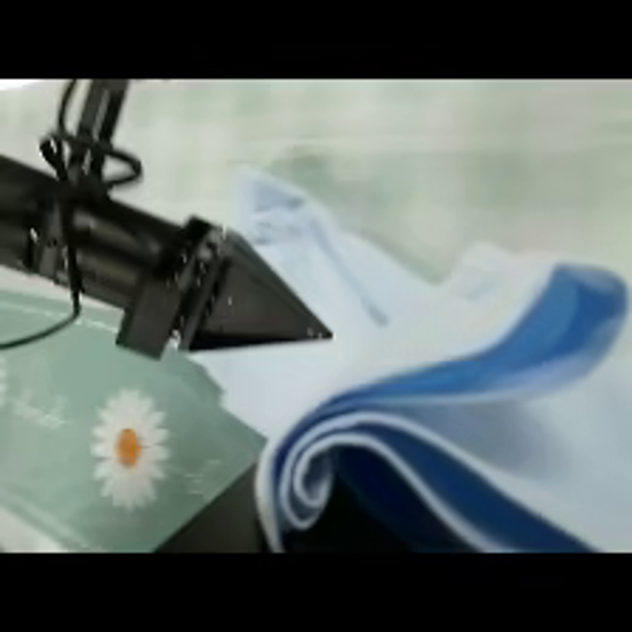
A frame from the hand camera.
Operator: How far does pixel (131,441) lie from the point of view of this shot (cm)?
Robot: Roughly 64.7 cm from the viewpoint.
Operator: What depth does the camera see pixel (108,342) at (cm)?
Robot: Close to 68.3 cm.
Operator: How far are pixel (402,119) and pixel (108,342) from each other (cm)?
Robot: approx 37.5 cm
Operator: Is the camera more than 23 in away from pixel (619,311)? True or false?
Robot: False
